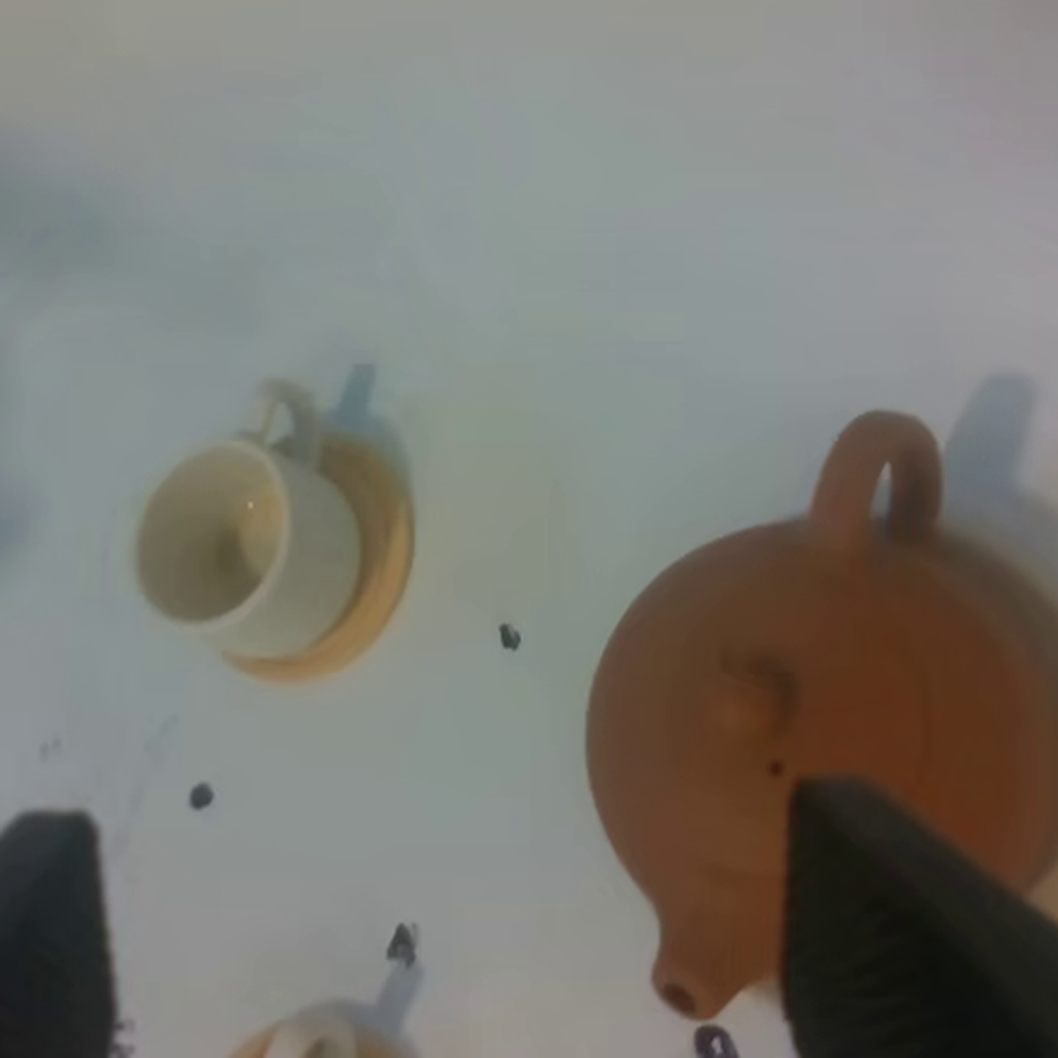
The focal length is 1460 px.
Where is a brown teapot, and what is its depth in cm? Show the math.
Position in the image: (813, 647)
Edge pixels: (594, 795), (1009, 624)
Size in pixels = sqrt((1009 - 594)^2 + (795 - 624)^2) = 449 px
True size ≈ 8.3 cm
Depth = focal length * true size / size in pixels = 1460 * 8.3 / 449 = 27.0 cm
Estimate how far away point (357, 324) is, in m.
0.43
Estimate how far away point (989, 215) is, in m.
0.34
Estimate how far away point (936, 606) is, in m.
0.26
